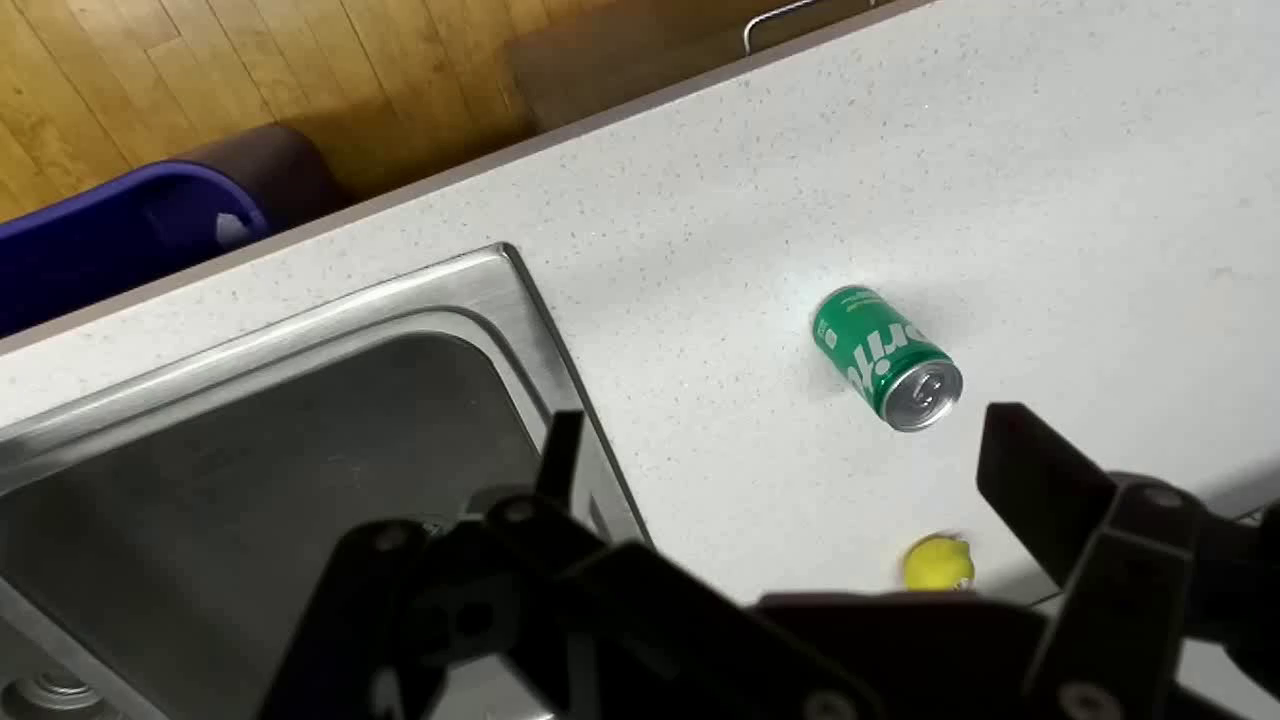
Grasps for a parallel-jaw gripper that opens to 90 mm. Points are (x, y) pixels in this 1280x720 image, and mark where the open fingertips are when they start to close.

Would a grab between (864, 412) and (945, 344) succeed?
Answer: Yes

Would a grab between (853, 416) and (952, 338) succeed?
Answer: Yes

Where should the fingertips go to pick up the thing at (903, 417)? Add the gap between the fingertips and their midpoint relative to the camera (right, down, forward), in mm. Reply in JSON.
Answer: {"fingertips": [[851, 409], [941, 327]], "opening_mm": 77, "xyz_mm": [162, 11, 475]}

